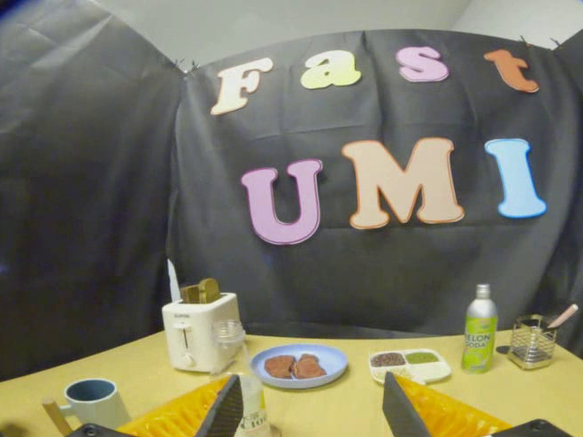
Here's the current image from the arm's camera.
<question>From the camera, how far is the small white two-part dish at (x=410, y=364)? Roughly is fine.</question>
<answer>about 18 inches</answer>
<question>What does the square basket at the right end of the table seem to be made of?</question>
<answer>It seems to be made of metal wire mesh.</answer>
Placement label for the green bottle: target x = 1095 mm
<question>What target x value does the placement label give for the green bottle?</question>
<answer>The label gives a target x of 1095 mm.</answer>
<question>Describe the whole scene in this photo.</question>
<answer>A light-coloured table holds a white toaster, a mug, a clear bottle, a plate of brown food, a divided white dish, a green bottle and a wire basket. Behind it hangs a dark sheet with large colourful letters spelling "Fast UMI". Two yellow-orange gripper fingers reach in from the bottom of the view.</answer>
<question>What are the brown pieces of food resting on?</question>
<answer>They are resting on a blue plate.</answer>
